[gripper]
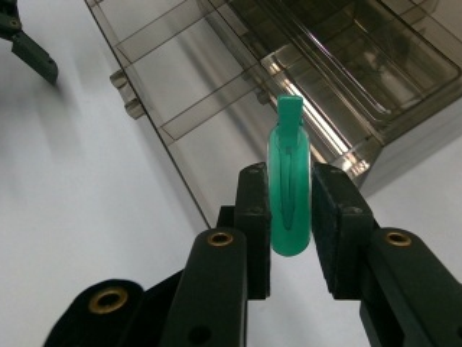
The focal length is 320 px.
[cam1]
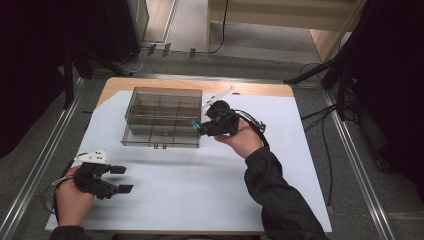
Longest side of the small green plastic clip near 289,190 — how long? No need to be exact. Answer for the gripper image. 5cm.
